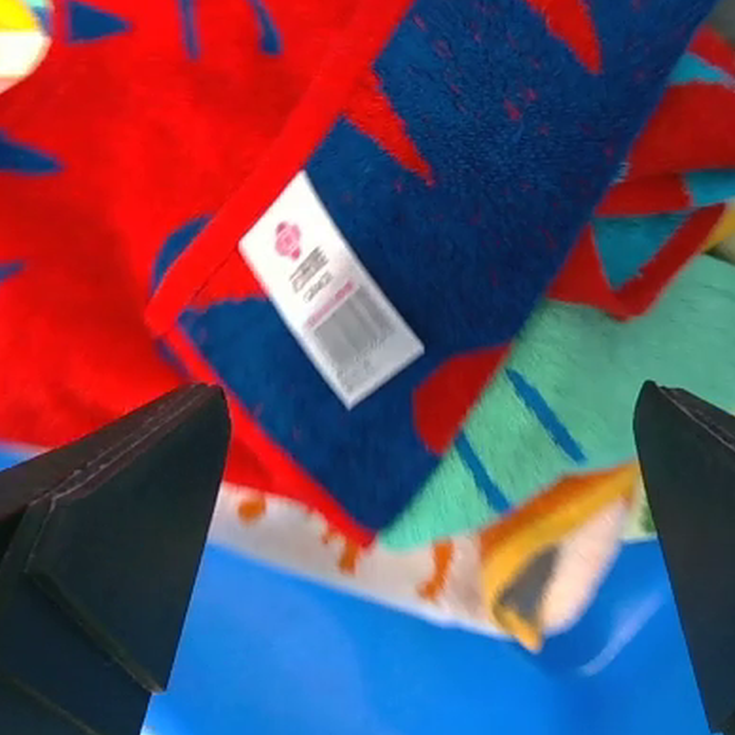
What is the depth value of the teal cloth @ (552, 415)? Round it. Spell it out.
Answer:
Nineteen centimetres
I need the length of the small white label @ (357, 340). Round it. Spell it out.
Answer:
Five centimetres
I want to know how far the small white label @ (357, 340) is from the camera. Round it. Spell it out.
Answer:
Seventeen centimetres
